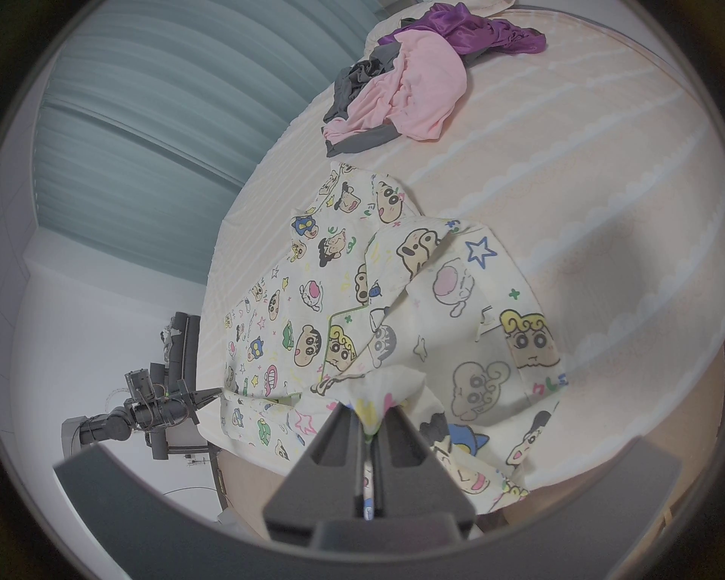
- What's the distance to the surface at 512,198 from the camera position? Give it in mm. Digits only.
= 136
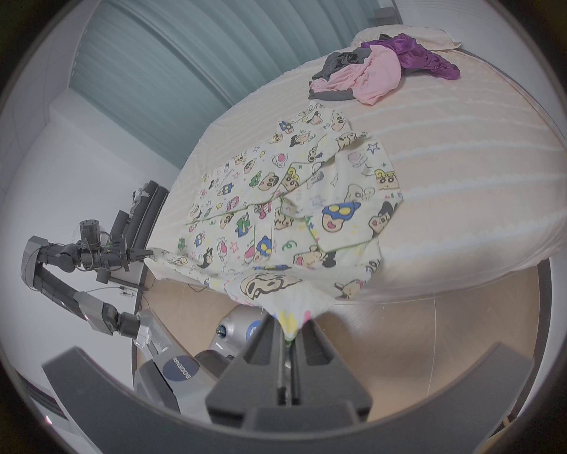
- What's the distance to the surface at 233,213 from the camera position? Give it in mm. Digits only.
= 354
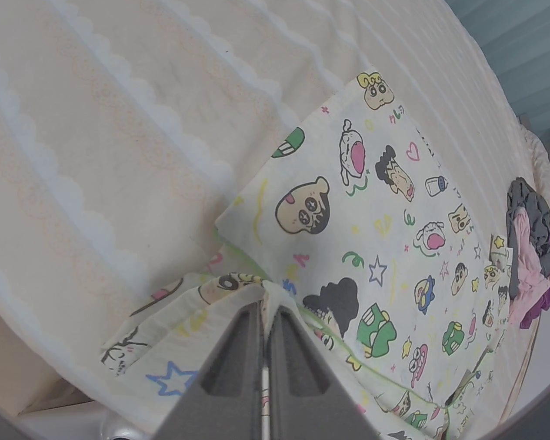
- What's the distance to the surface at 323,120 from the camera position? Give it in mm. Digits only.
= 177
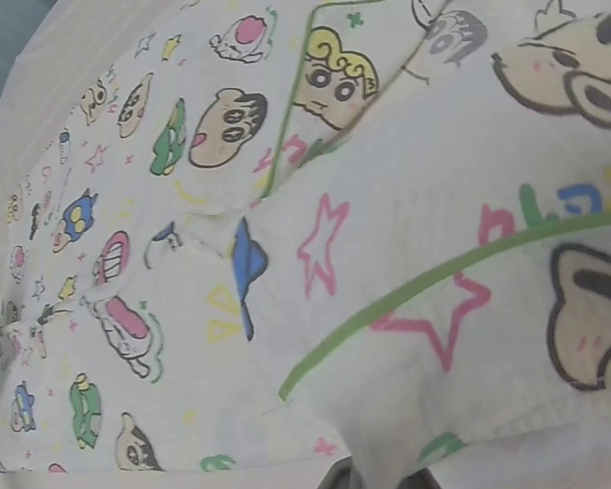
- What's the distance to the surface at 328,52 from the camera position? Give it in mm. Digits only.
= 151
